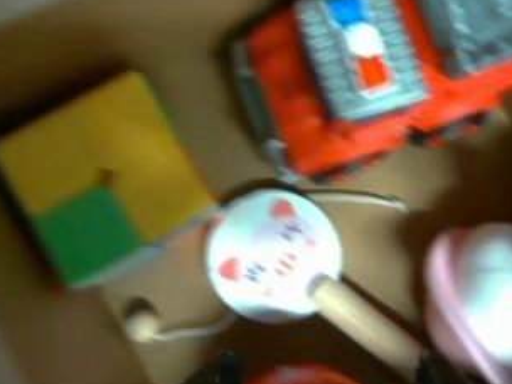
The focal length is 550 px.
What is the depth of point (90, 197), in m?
0.151
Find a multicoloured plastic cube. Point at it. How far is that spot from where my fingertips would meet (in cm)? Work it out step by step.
Where the fingertips would meet: pixel (313, 382), depth: about 9.5 cm
Multicoloured plastic cube: pixel (106, 187), depth: about 15.1 cm
Ahead = object depth - fingertip depth = 15.1 - 9.5 = 5.6 cm
Right of the fingertips: about -5.8 cm
Down from the fingertips: about -3.4 cm
Distance = sqrt(ahead^2 + right^2 + down^2) = sqrt(5.6^2 + (-5.8)^2 + (-3.4)^2) = 8.7 cm
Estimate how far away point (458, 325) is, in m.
0.171
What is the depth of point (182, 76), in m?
0.211
